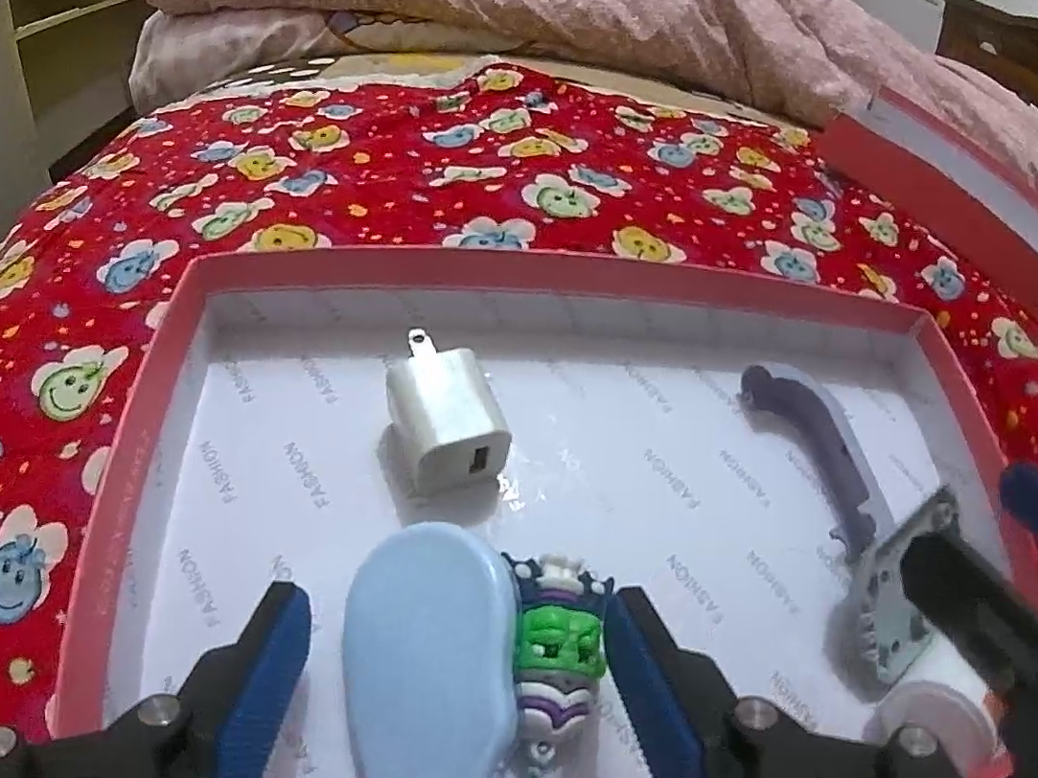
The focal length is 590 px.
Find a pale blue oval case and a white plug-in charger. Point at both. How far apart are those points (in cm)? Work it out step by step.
Pale blue oval case: pixel (426, 700), depth ≈ 11.5 cm
White plug-in charger: pixel (445, 427), depth ≈ 14.5 cm
Offset in the image plane ≈ 5.8 cm
Depth offset = 14.5 − 11.5 = 3.0 cm
Total distance = √(offset in the image plane² + depth offset²) = √(5.8² + 3.0²) = 6.5 cm
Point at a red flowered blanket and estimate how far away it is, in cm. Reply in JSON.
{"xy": [382, 193], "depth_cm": 26.8}
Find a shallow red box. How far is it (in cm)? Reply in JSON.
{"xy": [124, 480], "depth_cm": 13.1}
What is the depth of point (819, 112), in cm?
52.1
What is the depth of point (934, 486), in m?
0.171
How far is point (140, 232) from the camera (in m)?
0.247
